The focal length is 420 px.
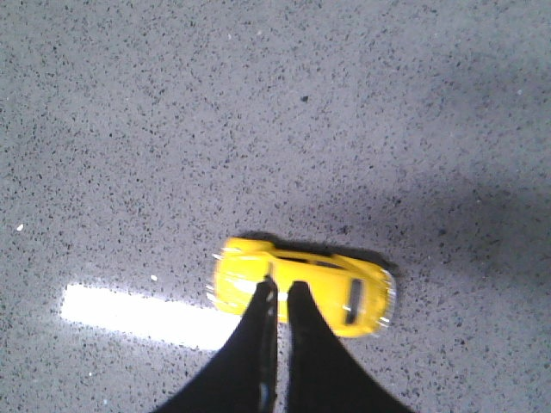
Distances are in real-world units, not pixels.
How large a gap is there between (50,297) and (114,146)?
11.4cm

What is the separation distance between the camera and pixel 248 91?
291 mm

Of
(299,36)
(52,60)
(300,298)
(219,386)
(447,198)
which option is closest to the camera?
(219,386)

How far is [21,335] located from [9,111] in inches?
6.38

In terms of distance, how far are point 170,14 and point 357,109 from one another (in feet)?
0.50

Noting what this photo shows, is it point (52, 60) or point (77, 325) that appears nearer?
point (77, 325)

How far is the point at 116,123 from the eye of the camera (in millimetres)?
302

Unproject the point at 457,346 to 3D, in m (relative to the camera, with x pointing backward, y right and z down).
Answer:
(-0.258, 0.109, 0.090)

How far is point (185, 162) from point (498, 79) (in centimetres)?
21.1

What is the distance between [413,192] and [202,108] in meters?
0.15

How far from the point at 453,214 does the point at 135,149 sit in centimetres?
21.7

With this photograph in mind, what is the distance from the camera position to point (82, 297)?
29.4 cm

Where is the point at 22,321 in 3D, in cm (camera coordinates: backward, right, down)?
(-29.8, -18.0, 8.7)

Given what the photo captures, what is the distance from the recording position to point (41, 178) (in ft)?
1.00

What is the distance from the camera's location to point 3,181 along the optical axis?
0.31 meters

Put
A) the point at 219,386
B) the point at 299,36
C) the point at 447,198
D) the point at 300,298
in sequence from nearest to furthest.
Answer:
the point at 219,386
the point at 300,298
the point at 447,198
the point at 299,36

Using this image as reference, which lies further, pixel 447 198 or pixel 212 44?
pixel 212 44

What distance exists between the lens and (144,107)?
300 millimetres

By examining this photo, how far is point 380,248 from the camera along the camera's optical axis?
0.27 meters

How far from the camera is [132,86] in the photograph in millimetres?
303

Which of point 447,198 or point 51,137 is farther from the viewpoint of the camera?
point 51,137

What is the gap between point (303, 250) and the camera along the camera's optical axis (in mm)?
276

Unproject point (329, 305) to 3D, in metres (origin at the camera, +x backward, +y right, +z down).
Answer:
(-0.246, 0.029, 0.063)
